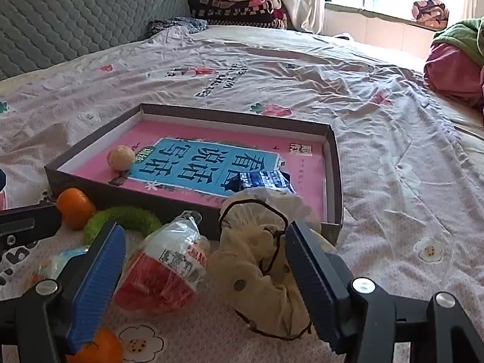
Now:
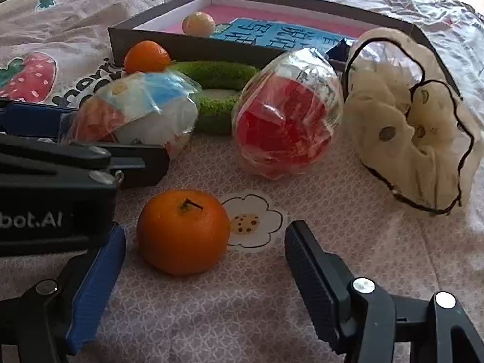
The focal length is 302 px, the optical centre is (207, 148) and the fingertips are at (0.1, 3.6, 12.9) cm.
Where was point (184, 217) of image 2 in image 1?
[89, 347]
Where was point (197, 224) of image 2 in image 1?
[97, 352]
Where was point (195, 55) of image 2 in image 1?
[112, 199]
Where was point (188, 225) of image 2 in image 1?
[91, 355]
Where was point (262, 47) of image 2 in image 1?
[165, 192]
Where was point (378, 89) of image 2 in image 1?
[238, 245]
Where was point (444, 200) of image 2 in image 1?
[295, 328]
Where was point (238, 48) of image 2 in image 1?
[144, 196]
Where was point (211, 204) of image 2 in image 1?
[108, 338]
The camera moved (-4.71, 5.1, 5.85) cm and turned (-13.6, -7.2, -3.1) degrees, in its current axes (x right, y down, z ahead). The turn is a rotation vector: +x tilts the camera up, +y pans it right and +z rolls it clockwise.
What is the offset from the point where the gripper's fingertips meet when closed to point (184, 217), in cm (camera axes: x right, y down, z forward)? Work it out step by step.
Match in image 1: (89, 347)
Lens distortion: too large to triangulate
Estimated depth ≈ 11.2 cm
Right of the camera = (x - centre x) · depth / focal length = (184 - 207) · 11.2 / 302 = -0.9 cm
Down from the camera = (y - centre y) · depth / focal length = (217 - 148) · 11.2 / 302 = 2.6 cm
From the fingertips = (right, down, depth) - fingertips = (-0.9, 2.6, 11.2) - (0.1, 3.6, 12.9) = (-1.0, -1.0, -1.7) cm
Would the fingertips close on that exact spot? maybe
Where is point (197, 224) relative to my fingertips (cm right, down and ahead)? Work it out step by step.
Match in image 1: (97, 352)
Lens distortion: too large to triangulate
Estimated depth ≈ 11.0 cm
Right of the camera = (x - centre x) · depth / focal length = (197 - 207) · 11.0 / 302 = -0.4 cm
Down from the camera = (y - centre y) · depth / focal length = (224 - 148) · 11.0 / 302 = 2.8 cm
From the fingertips = (right, down, depth) - fingertips = (-0.4, 2.8, 11.0) - (0.1, 3.6, 12.9) = (-0.5, -0.8, -1.9) cm
Would the fingertips close on that exact spot? maybe
